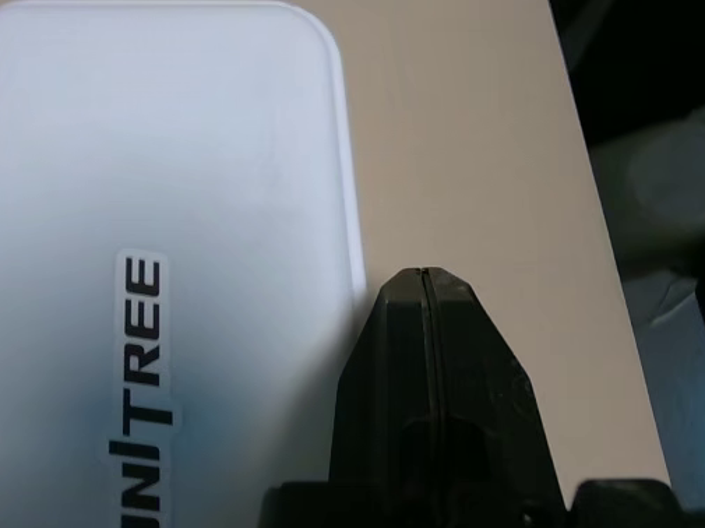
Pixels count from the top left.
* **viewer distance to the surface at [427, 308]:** 9 centimeters
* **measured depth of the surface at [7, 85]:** 12 centimeters
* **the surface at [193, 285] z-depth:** 11 centimeters
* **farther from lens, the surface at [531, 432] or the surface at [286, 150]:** the surface at [286, 150]
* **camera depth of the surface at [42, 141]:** 11 centimeters
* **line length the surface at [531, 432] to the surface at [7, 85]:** 12 centimeters
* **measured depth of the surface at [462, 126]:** 16 centimeters
